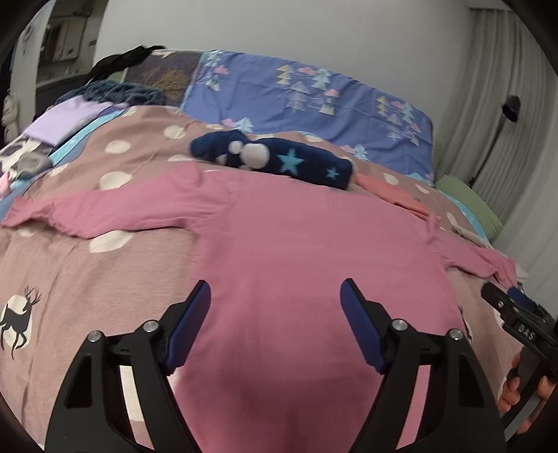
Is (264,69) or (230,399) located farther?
(264,69)

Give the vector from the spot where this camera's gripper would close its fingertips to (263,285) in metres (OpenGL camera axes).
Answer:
(-0.012, -0.024, -0.076)

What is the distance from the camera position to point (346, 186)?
0.470 m

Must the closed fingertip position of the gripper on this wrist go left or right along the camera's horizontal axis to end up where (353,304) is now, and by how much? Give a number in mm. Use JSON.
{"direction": "right", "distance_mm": 38}

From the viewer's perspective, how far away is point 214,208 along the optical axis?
10.87 inches

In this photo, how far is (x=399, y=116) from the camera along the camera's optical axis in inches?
40.22

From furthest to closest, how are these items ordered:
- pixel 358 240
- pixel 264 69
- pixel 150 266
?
pixel 264 69
pixel 358 240
pixel 150 266

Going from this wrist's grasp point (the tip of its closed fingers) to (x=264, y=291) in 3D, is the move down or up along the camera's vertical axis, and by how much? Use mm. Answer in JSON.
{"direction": "down", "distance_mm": 28}

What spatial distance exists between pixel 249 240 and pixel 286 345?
130 mm

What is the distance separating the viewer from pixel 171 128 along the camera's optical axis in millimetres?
563

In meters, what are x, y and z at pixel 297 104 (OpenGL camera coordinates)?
(0.108, 0.613, -0.950)

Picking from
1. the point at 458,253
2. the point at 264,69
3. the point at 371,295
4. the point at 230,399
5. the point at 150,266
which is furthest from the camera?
the point at 264,69

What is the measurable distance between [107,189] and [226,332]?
320 mm

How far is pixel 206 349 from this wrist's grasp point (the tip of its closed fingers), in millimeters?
83

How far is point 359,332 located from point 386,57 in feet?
5.191

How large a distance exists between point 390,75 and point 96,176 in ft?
5.179

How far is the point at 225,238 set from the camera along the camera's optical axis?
0.791ft

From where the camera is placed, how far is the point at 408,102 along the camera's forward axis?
1.105 metres

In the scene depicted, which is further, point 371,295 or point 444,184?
point 444,184

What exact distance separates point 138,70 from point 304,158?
44.76 inches

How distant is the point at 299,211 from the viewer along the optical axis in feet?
1.073

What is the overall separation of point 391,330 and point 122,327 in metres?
0.192

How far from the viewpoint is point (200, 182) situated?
1.030ft

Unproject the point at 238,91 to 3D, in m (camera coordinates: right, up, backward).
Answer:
(-0.189, 0.669, -0.904)

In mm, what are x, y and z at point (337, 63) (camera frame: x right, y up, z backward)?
(362, 968, -963)

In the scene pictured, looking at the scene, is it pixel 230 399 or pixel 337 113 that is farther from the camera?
pixel 337 113

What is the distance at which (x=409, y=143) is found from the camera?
3.433ft
